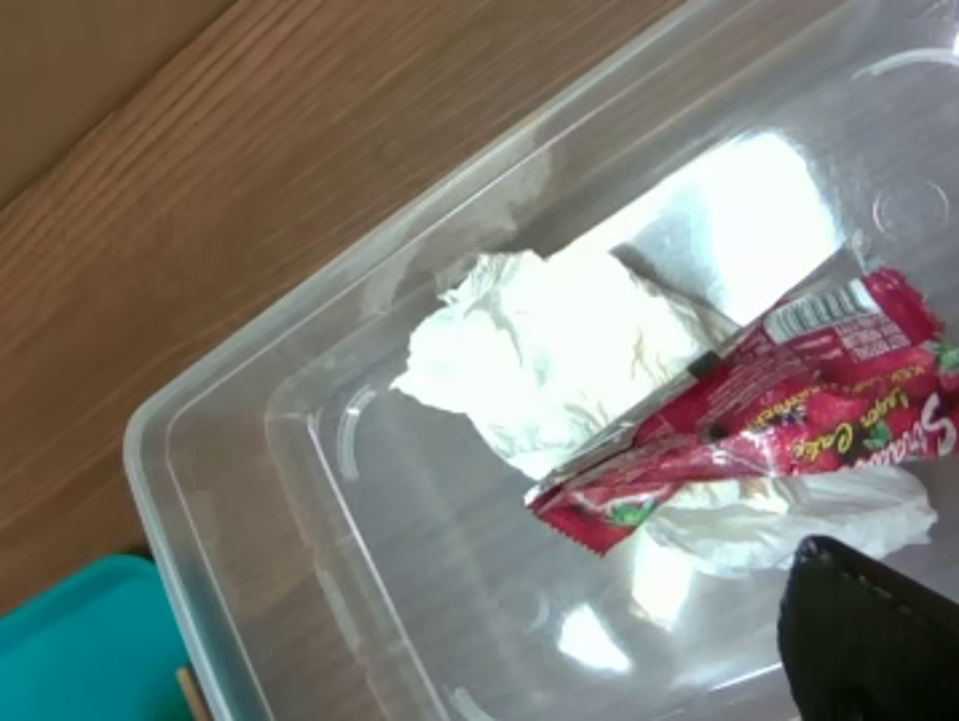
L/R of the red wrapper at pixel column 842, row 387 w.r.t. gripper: Right
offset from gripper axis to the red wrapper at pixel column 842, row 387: 0.137 meters right and 0.064 meters down
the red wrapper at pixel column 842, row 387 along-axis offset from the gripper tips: 0.140 meters
